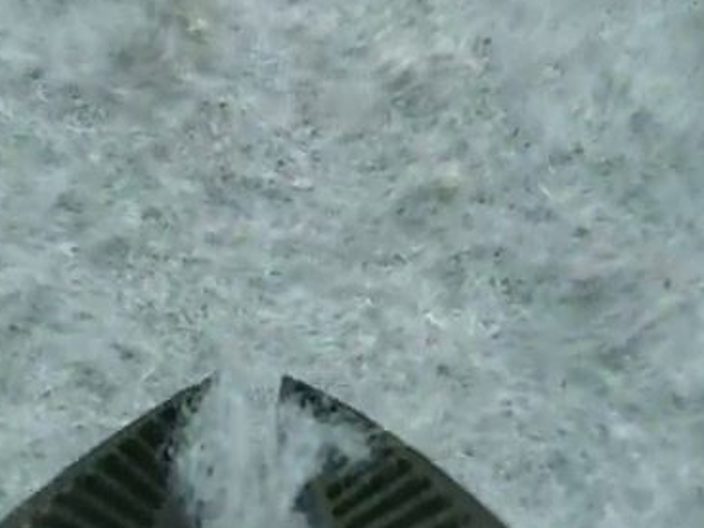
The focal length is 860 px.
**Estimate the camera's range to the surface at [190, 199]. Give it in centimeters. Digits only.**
13.5

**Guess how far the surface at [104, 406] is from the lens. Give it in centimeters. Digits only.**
13.2

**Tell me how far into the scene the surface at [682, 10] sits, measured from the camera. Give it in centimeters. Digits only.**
14.2

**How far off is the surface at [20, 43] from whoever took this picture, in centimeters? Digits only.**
13.5

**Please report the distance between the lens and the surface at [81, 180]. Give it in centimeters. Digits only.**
13.4

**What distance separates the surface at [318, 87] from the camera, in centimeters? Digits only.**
13.8

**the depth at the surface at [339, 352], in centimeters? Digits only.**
13.5

